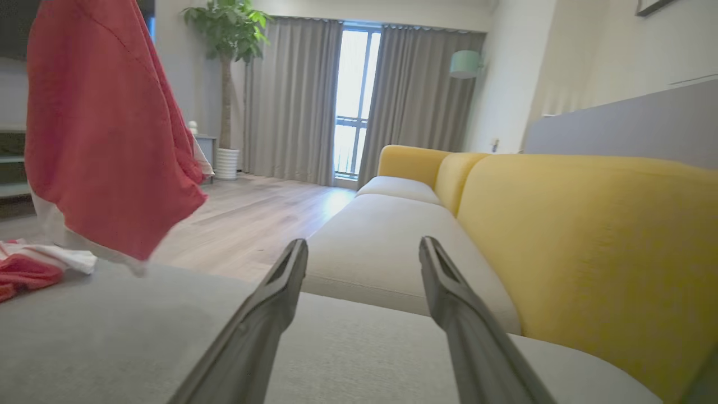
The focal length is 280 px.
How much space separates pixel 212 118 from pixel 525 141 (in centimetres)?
321.9

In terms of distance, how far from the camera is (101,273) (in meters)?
0.424

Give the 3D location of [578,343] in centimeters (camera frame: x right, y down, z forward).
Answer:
(41.6, 22.7, 50.8)

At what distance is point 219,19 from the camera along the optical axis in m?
2.717

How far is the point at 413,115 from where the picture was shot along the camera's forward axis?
11.476 ft

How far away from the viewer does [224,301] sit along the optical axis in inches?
15.77

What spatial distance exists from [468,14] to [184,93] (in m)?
3.251

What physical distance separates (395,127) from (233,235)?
262.4cm

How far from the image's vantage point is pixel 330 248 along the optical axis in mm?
709

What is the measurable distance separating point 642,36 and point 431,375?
173.4cm

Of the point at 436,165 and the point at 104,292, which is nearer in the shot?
the point at 104,292

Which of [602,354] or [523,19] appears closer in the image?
[602,354]

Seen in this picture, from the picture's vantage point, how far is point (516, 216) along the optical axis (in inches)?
30.19

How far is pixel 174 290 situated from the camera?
0.406 meters

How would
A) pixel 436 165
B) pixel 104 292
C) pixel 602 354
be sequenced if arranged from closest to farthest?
pixel 104 292
pixel 602 354
pixel 436 165

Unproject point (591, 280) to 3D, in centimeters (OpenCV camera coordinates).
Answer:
(41.9, 10.2, 48.5)

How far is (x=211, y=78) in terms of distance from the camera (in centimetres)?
309.5
